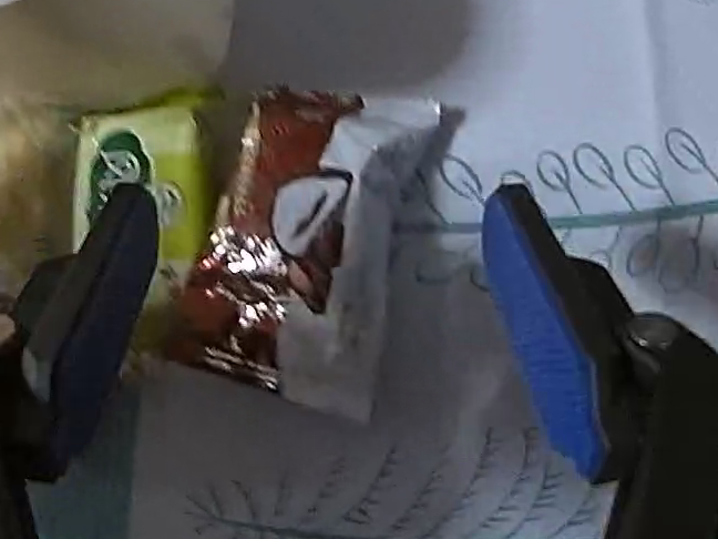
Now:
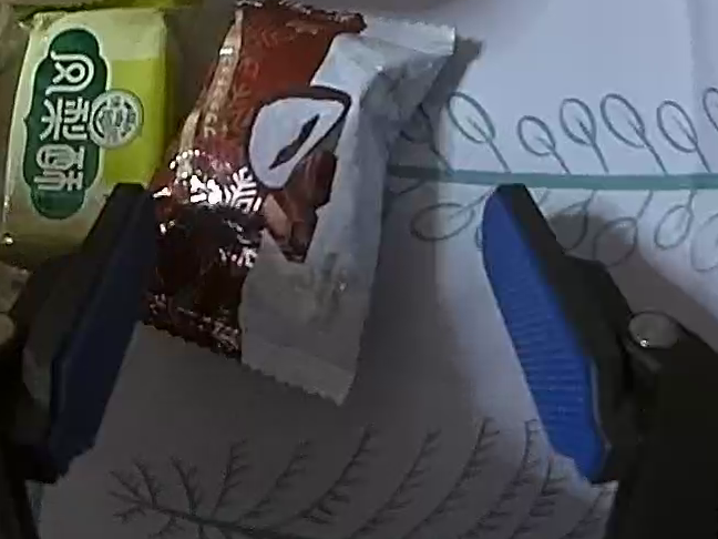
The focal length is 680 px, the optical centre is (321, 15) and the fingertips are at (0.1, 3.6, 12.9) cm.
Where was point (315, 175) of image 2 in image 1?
[328, 242]
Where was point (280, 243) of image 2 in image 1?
[305, 299]
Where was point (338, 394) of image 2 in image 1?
[363, 417]
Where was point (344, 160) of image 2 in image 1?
[350, 227]
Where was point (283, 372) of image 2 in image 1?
[317, 403]
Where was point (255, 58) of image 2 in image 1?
[271, 146]
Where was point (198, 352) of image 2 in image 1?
[248, 391]
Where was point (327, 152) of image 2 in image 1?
[336, 222]
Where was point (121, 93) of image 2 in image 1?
[164, 183]
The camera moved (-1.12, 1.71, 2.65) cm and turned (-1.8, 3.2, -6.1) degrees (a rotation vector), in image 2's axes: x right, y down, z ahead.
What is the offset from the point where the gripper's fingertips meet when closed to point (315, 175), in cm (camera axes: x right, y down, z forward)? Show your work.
Same point in image 1: (328, 242)
Lens distortion: small
Corrected for the turn = (328, 242) rotated by (1.8, -3.2, 6.1) degrees = (267, 216)
Disparity in x = 267 − 315 = -48 px
Pixels from centre = 267 − 321 = -54 px
Depth = (focal length × move right − pixels from centre × move ahead) ÷ disparity = (680 × (-1.12) − (-54) × 2.65) ÷ (-48) = (-761.6 − (-143.1)) ÷ (-48) = -618.5 ÷ (-48) = 12.9 cm
Right of the camera = (x − centre x) × depth ÷ focal length = (315 − 321) × 12.9 ÷ 680 = -0.1 cm
Down from the camera = (y − centre y) × depth ÷ focal length = (175 − 15) × 12.9 ÷ 680 = 3.0 cm
From the fingertips = (right, down, depth) − fingertips = (-0.1, 3.0, 12.9) − (0.1, 3.6, 12.9) = (-0.2, -0.6, 0.0) cm
Between the fingers? yes
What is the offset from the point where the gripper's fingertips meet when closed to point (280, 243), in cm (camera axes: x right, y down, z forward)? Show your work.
Same point in image 1: (305, 299)
Lens distortion: large, but it mostly cancels out here
Corrected for the turn = (305, 299) rotated by (1.8, -3.2, 6.1) degrees = (239, 270)
Disparity in x = 239 − 280 = -41 px
Pixels from centre = 239 − 321 = -82 px
Depth = (focal length × move right − pixels from centre × move ahead) ÷ disparity = (680 × (-1.12) − (-82) × 2.65) ÷ (-41) = (-761.6 − (-217.3)) ÷ (-41) = -544.3 ÷ (-41) = 13.3 cm
Right of the camera = (x − centre x) × depth ÷ focal length = (280 − 321) × 13.3 ÷ 680 = -0.8 cm
Down from the camera = (y − centre y) × depth ÷ focal length = (243 − 15) × 13.3 ÷ 680 = 4.5 cm
From the fingertips = (right, down, depth) − fingertips = (-0.8, 4.5, 13.3) − (0.1, 3.6, 12.9) = (-0.9, 0.9, 0.4) cm
Between the fingers? maybe
